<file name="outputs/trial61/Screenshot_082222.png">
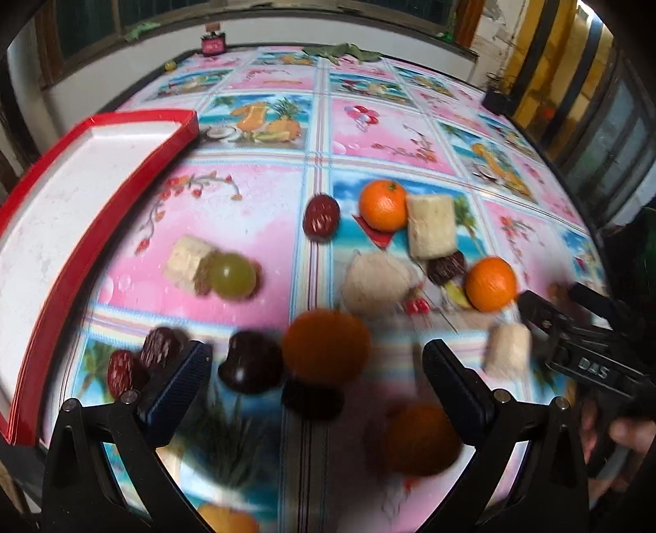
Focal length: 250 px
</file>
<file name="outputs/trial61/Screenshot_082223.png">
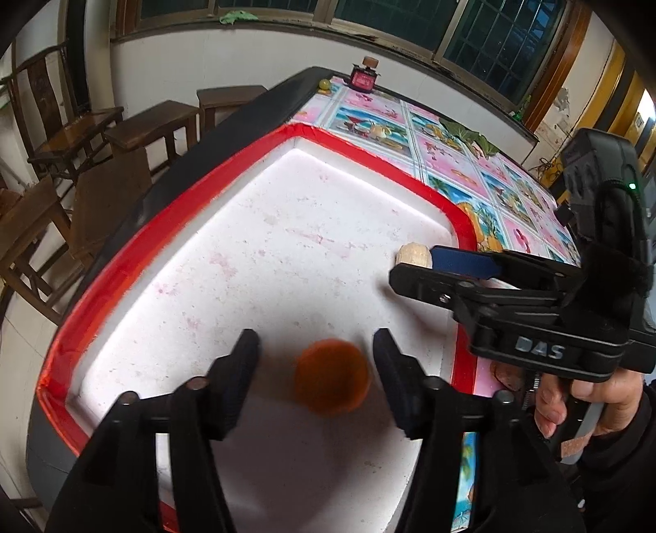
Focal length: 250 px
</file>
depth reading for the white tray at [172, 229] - 14 cm.
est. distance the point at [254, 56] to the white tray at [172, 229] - 137 cm.
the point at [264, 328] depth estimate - 14 cm.
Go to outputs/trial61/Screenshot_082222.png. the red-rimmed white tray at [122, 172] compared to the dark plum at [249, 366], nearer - The dark plum.
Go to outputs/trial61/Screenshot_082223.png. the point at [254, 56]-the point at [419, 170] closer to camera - The point at [419, 170].
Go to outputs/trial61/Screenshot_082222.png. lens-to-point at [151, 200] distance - 16 cm.
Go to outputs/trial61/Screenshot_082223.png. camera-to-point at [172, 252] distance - 14 cm.
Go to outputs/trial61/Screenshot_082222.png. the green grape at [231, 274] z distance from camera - 11 cm.
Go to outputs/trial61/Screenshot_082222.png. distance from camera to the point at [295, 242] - 15 cm.
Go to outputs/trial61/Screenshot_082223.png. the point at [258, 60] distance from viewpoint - 96 cm.
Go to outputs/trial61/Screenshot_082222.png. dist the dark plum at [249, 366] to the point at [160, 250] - 10 cm.
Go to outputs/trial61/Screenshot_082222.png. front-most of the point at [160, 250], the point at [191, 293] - The point at [191, 293].
